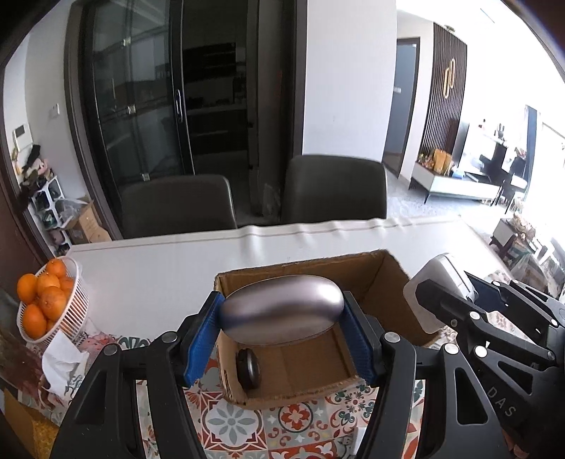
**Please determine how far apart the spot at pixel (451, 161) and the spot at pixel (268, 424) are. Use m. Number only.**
2.854

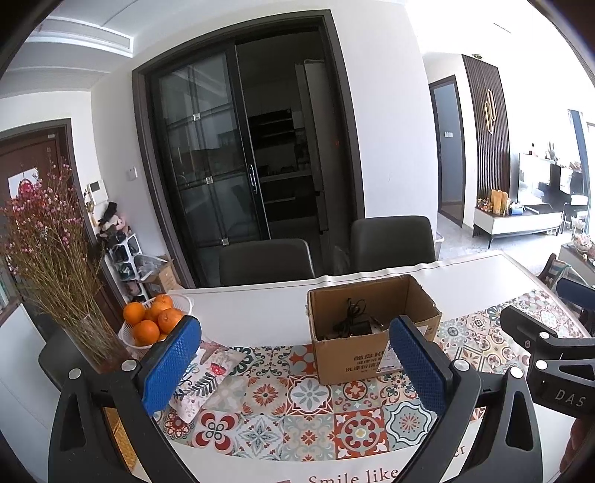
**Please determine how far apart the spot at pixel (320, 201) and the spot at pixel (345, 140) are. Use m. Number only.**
0.540

